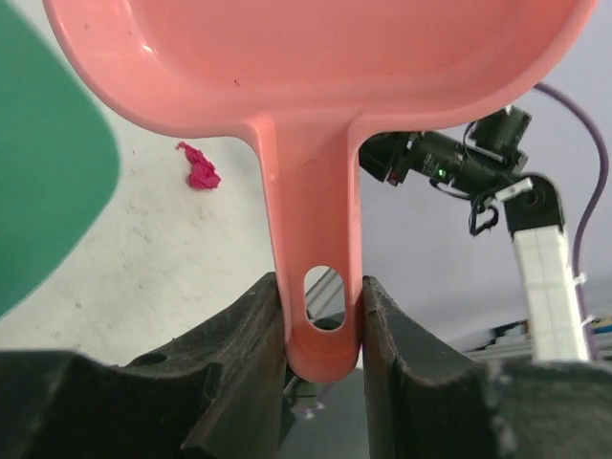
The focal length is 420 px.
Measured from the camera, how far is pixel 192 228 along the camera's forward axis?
627mm

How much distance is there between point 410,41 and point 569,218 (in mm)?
789

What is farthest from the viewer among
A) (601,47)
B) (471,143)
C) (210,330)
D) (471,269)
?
(471,269)

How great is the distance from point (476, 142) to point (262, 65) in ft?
1.445

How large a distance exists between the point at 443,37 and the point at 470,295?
0.793 metres

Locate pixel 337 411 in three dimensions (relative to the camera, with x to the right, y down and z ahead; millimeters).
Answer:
(60, 345, 775)

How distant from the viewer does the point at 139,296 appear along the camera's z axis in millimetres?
528

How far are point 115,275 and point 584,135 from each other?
767 mm

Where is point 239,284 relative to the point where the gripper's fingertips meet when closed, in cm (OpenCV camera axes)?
(-11.1, 6.9, 52.2)

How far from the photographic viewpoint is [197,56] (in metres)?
0.134

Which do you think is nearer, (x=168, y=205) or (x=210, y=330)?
(x=210, y=330)

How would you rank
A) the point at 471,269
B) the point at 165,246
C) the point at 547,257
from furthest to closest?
the point at 471,269
the point at 165,246
the point at 547,257

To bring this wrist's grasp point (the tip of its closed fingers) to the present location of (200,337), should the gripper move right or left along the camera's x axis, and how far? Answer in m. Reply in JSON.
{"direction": "left", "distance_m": 0.028}

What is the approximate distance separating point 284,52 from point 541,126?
73.8cm

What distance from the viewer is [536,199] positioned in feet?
1.485

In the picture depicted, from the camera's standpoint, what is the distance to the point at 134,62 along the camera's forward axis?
0.429 feet

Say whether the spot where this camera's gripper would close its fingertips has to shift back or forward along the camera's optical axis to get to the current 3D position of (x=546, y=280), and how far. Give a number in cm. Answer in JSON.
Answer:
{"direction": "forward", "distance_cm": 30.2}

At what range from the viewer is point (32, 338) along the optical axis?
1.398 ft

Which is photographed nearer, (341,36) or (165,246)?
(341,36)

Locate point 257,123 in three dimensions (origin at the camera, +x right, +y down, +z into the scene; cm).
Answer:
(-1.3, -2.8, 11.1)

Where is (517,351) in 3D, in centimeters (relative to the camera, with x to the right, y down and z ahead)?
(40.0, 23.0, 74.7)

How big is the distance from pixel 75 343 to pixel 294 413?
0.368 meters

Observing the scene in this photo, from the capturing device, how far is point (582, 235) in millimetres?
741

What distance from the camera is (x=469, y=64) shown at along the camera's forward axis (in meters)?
0.115

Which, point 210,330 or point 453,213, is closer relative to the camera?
point 210,330

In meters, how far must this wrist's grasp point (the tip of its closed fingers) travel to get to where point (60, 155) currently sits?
0.222

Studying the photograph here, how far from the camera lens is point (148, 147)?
606mm
